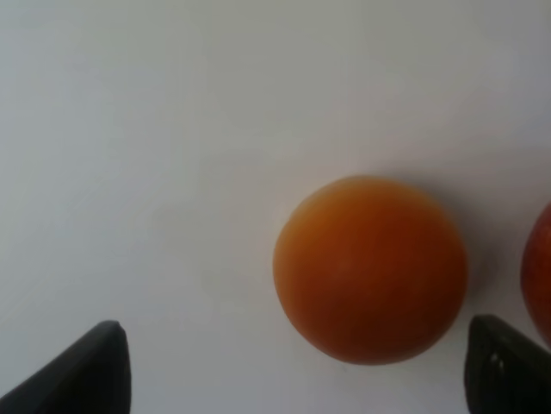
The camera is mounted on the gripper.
Query: Would you mind estimating how wide the fruit at (370, 258) is? (in cm) Round it.
Result: I'd say 6 centimetres.
Query: Tell me the distance from the camera to the fruit at (370, 258). (in cm) Round it.
Result: The fruit at (370, 258) sits about 16 centimetres away.
